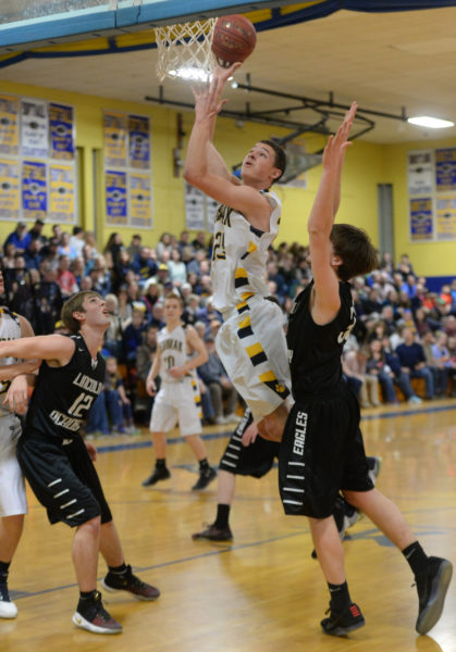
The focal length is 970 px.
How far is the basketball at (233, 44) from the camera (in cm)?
468.8
